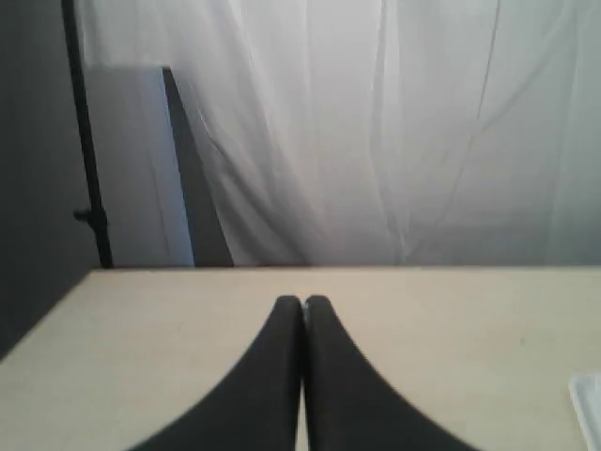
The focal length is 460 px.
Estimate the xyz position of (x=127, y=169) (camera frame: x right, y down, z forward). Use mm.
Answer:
(-356, -72, 961)

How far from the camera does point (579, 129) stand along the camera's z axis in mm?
748

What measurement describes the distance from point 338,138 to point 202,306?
0.369 metres

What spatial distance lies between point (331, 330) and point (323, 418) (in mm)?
30

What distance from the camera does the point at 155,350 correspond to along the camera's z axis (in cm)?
58.7

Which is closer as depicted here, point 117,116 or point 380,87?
point 380,87

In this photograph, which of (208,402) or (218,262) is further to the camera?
(218,262)

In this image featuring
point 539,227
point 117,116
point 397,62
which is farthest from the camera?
point 117,116

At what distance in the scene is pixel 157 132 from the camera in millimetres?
911

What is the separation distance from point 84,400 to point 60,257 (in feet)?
1.961

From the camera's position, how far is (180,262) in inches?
40.56

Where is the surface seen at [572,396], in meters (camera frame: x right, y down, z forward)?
(0.277, 0.195, 0.474)

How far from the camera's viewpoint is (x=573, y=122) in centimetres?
74.5

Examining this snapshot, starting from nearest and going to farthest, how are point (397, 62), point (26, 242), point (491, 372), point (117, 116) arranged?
point (491, 372) < point (397, 62) < point (117, 116) < point (26, 242)

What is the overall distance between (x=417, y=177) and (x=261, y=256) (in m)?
0.398

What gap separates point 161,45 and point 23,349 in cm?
53.3

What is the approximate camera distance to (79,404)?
511mm

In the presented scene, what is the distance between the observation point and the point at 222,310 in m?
0.660

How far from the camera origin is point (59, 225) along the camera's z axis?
3.259 feet

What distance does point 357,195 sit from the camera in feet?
2.818

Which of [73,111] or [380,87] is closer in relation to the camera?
[380,87]

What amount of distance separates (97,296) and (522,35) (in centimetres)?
76.0

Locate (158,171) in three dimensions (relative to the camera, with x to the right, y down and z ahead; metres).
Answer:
(-0.290, -0.068, 0.951)
